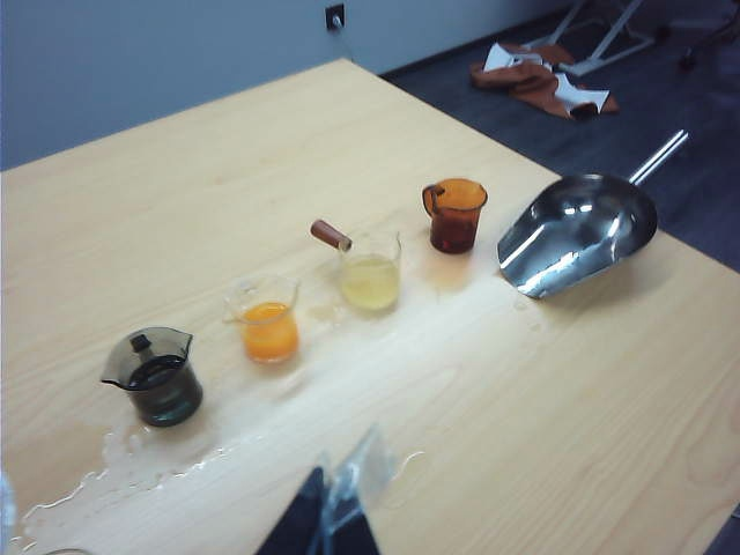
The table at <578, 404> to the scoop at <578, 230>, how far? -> 19.9 centimeters
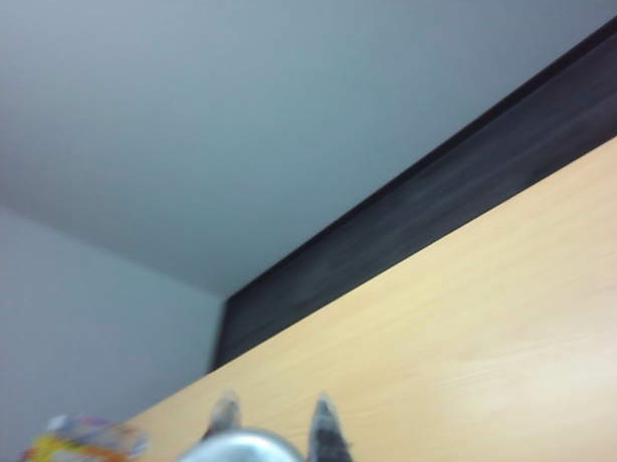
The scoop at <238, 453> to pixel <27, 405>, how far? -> 246.5 centimeters
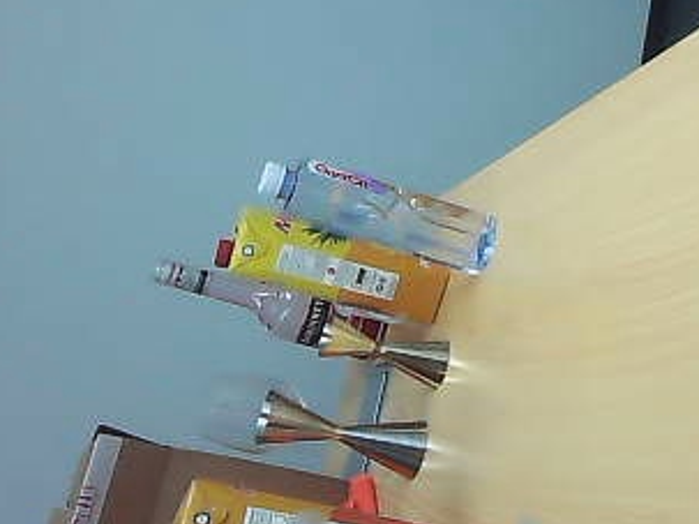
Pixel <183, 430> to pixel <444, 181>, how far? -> 72.4 centimeters
